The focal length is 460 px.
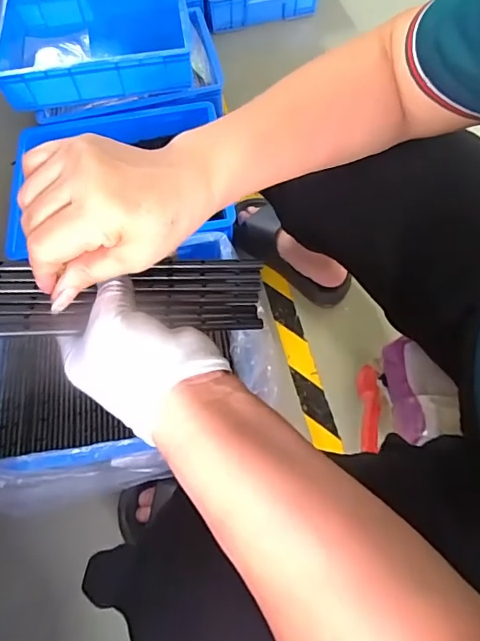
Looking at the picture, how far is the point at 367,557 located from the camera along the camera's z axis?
0.827 feet

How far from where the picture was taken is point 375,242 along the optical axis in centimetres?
48.6

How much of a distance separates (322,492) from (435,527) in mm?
141

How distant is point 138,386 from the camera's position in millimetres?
261

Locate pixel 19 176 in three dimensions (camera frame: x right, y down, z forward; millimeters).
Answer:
(-476, -311, 919)

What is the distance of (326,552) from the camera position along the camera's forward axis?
24.7cm

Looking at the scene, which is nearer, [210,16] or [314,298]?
[314,298]

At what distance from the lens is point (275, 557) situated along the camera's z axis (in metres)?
0.250

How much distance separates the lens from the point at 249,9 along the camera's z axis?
3.381ft

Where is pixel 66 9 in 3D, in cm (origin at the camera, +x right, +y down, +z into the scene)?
(-42.2, -74.6, 93.6)

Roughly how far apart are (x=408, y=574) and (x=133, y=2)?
1175 mm

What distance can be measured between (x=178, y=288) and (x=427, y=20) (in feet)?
0.817

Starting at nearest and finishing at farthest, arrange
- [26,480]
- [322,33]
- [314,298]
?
[26,480] → [314,298] → [322,33]

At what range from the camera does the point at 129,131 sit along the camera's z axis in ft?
2.921

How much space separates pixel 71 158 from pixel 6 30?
3.373ft

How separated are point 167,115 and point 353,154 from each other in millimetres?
649

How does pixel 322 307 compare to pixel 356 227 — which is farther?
pixel 322 307

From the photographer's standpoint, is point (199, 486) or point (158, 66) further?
point (158, 66)

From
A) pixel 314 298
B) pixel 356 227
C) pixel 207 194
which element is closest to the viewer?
pixel 207 194

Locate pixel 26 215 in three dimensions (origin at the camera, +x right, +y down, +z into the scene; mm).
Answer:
(-123, -61, 250)

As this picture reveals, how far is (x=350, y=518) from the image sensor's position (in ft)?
0.857

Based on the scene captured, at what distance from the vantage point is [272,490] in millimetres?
250
